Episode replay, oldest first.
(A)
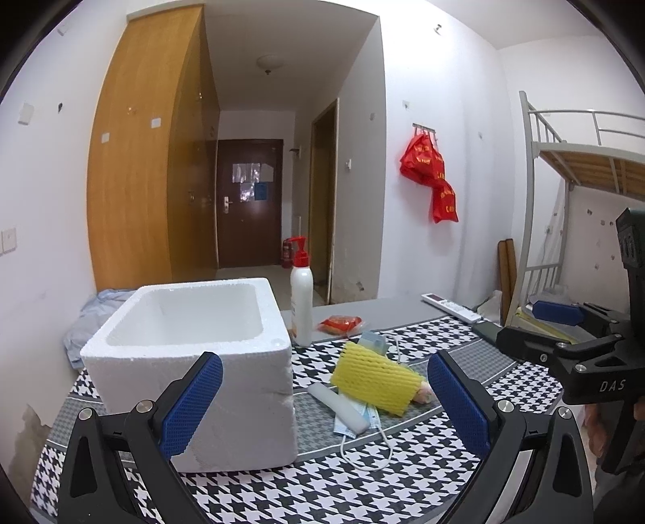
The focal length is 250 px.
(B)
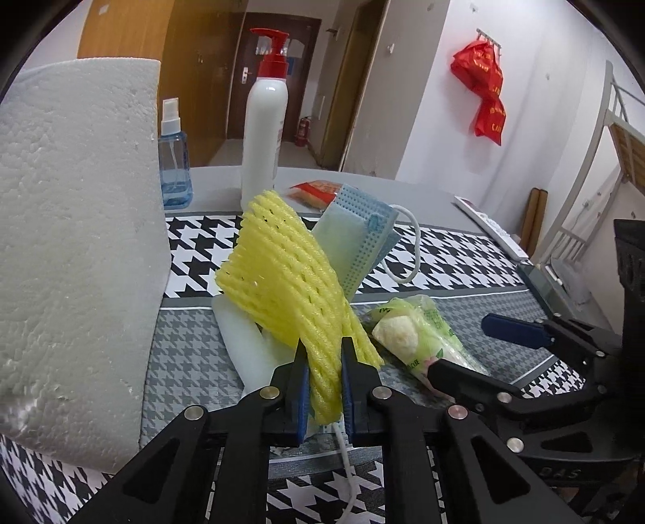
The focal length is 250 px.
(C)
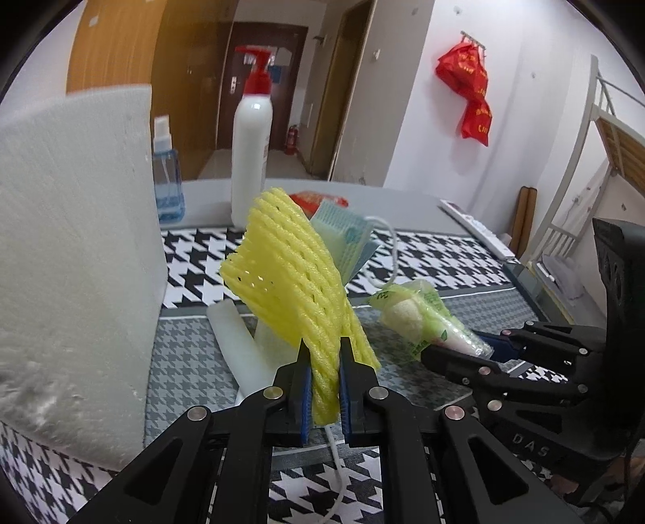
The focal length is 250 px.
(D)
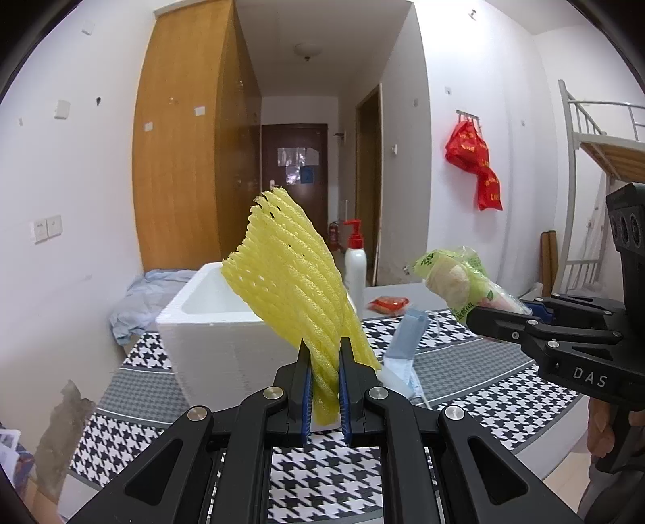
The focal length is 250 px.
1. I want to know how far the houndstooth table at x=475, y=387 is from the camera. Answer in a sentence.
Measured from the camera, the houndstooth table at x=475, y=387 is 0.3 metres away.
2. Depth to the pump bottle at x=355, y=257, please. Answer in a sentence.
The pump bottle at x=355, y=257 is at a depth of 0.5 metres.
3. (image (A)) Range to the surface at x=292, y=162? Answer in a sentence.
From where the picture was taken, the surface at x=292, y=162 is about 3.6 metres away.
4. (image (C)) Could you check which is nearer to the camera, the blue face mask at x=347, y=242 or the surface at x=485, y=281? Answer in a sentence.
Of the blue face mask at x=347, y=242 and the surface at x=485, y=281, the one in front from the camera's view is the blue face mask at x=347, y=242.
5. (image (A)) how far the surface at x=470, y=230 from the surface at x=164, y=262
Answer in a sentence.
Going straight from the surface at x=470, y=230 to the surface at x=164, y=262 covers 2.2 metres.
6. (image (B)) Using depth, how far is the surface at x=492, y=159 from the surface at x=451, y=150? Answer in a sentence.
Taking depth into account, the surface at x=492, y=159 and the surface at x=451, y=150 are 0.4 metres apart.
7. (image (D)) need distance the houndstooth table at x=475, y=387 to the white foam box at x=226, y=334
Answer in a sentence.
distance from the houndstooth table at x=475, y=387 to the white foam box at x=226, y=334 is roughly 0.3 metres
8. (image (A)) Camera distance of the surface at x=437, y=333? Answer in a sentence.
The distance from the camera to the surface at x=437, y=333 is 0.5 metres.
